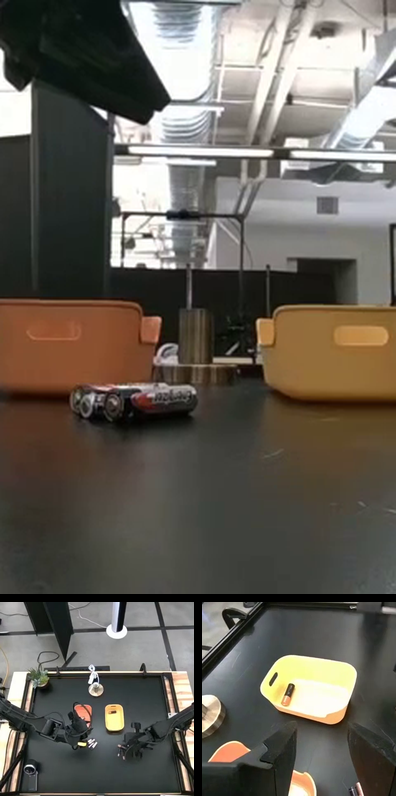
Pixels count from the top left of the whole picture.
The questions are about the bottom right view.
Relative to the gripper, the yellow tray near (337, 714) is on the right.
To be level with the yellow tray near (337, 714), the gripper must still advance 16.2 cm.
